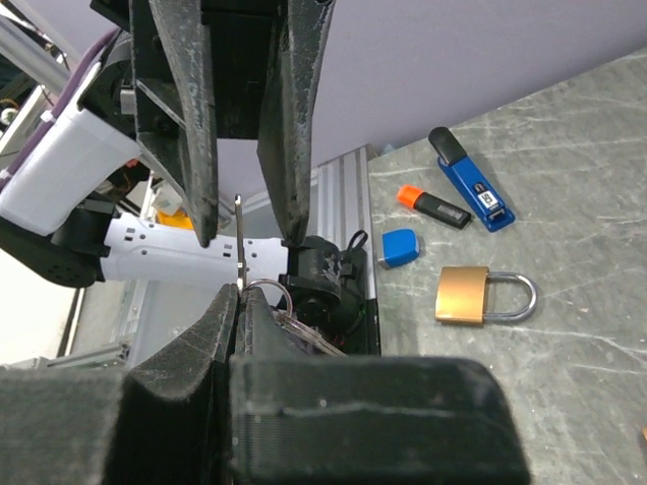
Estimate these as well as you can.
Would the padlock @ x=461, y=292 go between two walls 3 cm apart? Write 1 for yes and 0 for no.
0
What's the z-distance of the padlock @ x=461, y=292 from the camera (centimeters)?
49
